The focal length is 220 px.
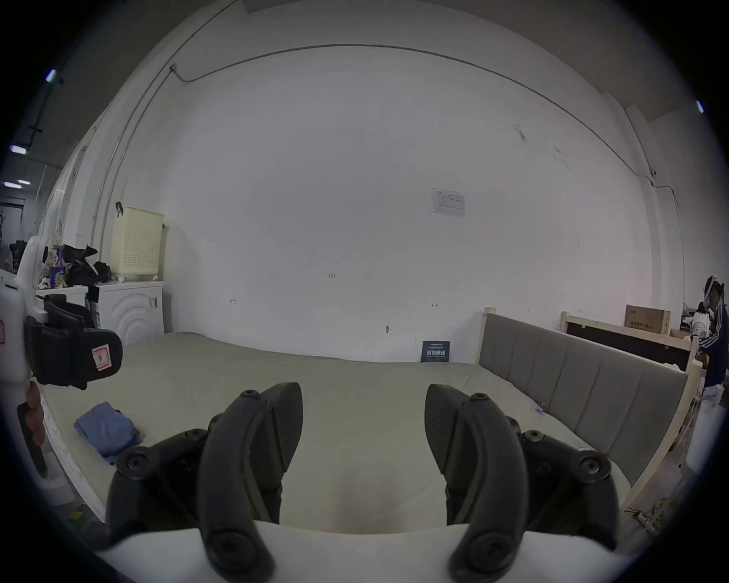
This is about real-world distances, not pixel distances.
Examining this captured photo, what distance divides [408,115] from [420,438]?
1.781 m

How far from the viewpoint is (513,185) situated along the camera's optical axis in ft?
3.873

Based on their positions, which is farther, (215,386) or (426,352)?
(426,352)

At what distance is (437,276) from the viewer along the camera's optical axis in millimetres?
1204

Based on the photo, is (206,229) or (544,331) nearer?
(544,331)

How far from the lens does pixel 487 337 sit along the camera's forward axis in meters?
1.086

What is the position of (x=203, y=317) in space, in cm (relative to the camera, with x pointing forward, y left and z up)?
(121.1, 110.4, -17.2)

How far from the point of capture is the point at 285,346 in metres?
1.209

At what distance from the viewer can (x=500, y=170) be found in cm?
117.6

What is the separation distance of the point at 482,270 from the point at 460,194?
19.43 inches

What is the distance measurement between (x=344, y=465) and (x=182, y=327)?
1.541 meters

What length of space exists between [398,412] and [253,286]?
3.463ft

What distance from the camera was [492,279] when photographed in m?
1.205

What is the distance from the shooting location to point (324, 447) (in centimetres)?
46.9

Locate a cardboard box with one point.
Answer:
(646,325)

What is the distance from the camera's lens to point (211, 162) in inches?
46.14

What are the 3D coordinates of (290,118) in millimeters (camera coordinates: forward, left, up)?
(1154, 526, 1232)
